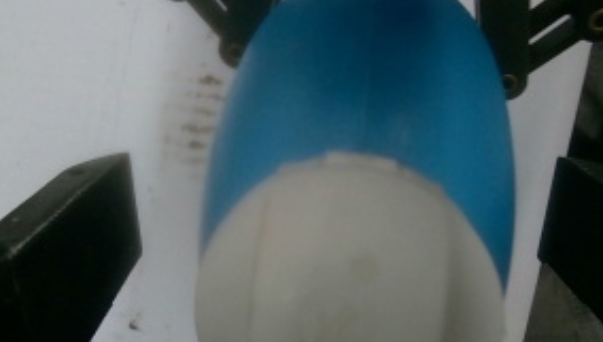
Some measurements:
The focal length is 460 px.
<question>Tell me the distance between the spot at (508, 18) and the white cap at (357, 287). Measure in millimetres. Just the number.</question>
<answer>66</answer>
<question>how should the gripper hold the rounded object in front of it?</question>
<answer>by its sides, gently but firmly</answer>
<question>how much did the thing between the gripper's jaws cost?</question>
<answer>can't tell from the photo</answer>
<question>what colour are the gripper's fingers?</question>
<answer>the gripper's fingers are black.</answer>
